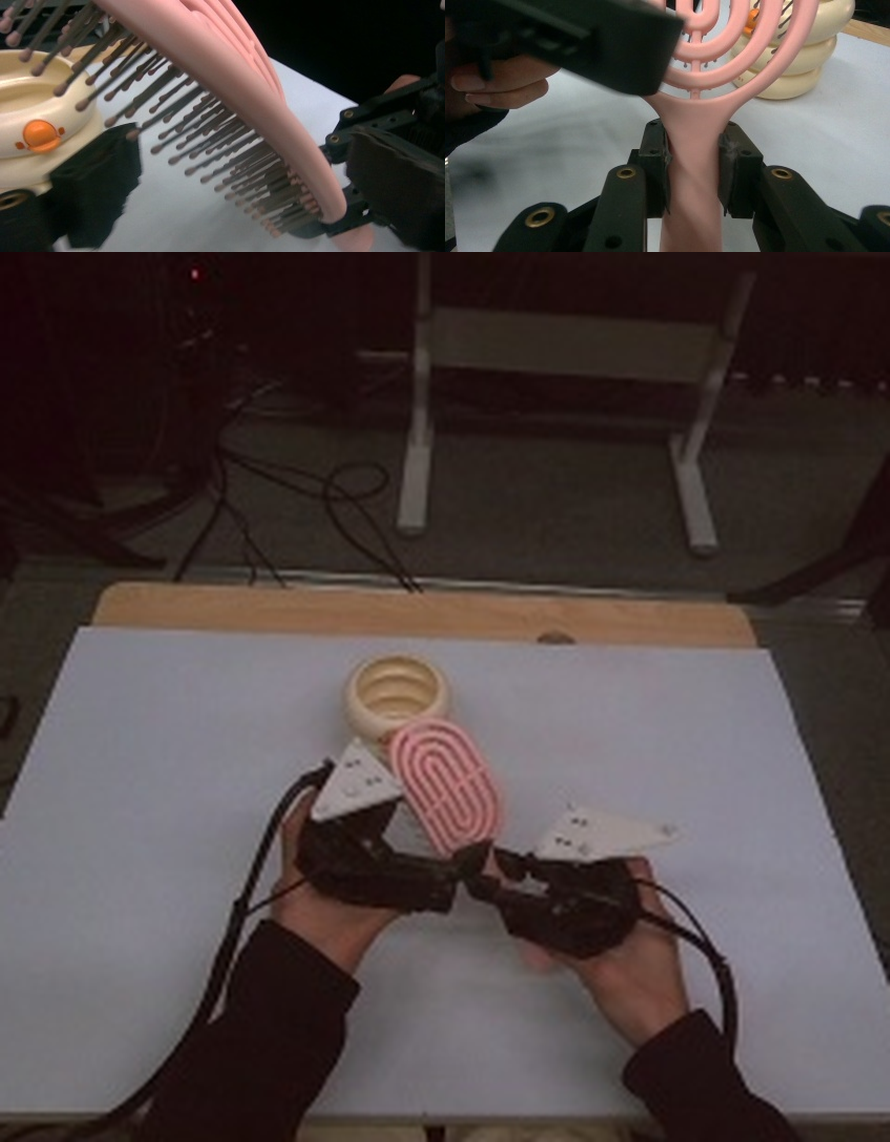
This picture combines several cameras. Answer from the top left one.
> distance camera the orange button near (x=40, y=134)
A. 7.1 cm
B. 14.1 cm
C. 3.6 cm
B
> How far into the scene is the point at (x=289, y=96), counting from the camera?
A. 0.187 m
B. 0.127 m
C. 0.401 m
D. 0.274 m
C
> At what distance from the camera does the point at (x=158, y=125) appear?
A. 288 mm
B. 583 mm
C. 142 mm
A
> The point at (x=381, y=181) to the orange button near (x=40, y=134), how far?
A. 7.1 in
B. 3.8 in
A
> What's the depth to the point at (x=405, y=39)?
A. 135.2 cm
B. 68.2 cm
B
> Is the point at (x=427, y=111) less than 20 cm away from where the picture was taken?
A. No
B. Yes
B
